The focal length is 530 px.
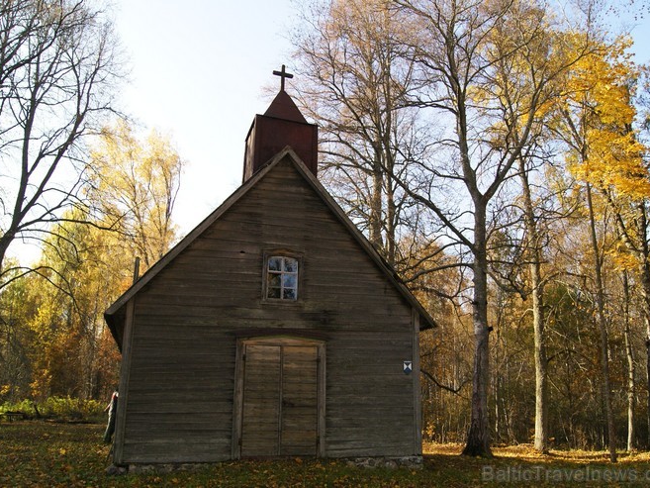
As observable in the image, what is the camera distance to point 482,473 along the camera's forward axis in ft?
39.8

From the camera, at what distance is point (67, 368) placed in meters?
35.5

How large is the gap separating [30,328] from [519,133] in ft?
102

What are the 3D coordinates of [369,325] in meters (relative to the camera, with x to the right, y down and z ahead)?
(1.17, 2.12, 13.91)

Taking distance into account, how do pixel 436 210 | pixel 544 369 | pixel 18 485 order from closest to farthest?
1. pixel 18 485
2. pixel 436 210
3. pixel 544 369

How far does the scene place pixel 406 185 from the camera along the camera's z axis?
16909 mm

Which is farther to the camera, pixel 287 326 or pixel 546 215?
pixel 546 215

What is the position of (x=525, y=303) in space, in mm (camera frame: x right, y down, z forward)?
(11536, 3410, 30328)

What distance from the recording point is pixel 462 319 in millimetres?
38044

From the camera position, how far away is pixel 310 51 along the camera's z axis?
1941 centimetres

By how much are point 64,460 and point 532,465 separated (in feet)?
39.2

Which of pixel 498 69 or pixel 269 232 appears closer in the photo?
pixel 269 232

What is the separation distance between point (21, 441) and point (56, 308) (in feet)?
69.7

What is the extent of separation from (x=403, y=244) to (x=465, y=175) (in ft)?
20.3

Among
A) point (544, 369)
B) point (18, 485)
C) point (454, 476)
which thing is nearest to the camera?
point (18, 485)

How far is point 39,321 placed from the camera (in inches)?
1358

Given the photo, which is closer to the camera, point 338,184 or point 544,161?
point 544,161

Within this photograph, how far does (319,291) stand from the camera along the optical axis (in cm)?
1373

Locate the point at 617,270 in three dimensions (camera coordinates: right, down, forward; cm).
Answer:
(1133, 103, 2035)

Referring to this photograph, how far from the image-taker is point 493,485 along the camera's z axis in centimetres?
1101

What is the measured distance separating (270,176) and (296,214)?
1.18m

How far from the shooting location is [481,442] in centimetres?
1528

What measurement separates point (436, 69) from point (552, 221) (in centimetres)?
615
